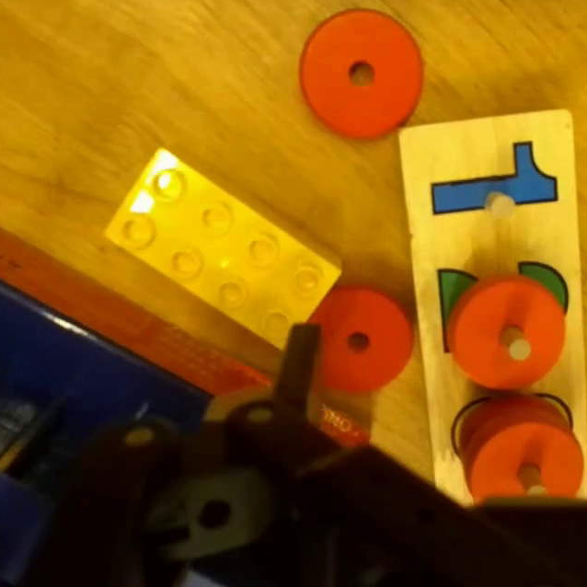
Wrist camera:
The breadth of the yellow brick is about 1.2 inches.
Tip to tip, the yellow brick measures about 2.4 inches.
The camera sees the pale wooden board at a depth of 7.8 inches.
